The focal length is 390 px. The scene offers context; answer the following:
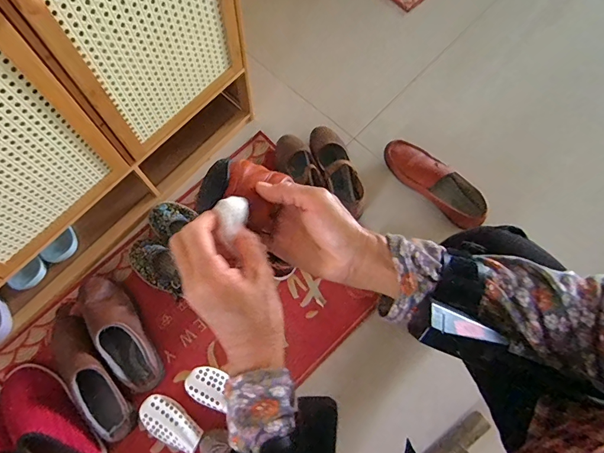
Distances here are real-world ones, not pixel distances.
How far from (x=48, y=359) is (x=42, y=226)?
0.323m

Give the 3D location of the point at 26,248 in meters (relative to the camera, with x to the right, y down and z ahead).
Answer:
(-0.473, 0.038, 0.636)

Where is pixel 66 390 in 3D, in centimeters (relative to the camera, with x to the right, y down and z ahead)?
(-46.1, 32.0, 72.9)

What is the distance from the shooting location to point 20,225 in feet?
1.896

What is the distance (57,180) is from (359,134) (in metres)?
0.662

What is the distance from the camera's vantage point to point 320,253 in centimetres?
34.3

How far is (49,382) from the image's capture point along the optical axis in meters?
0.721

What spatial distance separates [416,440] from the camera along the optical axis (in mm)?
780

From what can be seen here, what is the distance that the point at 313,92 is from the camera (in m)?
1.037

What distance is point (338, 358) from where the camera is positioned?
32.14 inches

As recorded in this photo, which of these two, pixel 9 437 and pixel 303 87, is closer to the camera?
pixel 9 437

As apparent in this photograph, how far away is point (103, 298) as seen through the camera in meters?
0.751

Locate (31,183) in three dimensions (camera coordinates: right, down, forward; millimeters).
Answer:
(-398, -64, 544)

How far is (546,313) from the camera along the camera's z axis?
0.319 m

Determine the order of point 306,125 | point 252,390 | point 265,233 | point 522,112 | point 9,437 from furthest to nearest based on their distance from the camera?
point 522,112, point 306,125, point 9,437, point 265,233, point 252,390

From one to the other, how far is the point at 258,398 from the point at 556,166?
1.237 m

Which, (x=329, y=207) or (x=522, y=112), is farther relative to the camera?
(x=522, y=112)

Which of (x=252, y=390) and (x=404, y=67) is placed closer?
(x=252, y=390)

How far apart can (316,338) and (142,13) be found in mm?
649

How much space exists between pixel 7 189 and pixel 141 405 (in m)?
0.450

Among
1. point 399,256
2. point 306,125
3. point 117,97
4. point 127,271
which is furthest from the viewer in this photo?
point 306,125

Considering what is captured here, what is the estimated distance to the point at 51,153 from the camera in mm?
537

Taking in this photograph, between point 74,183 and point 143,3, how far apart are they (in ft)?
0.985
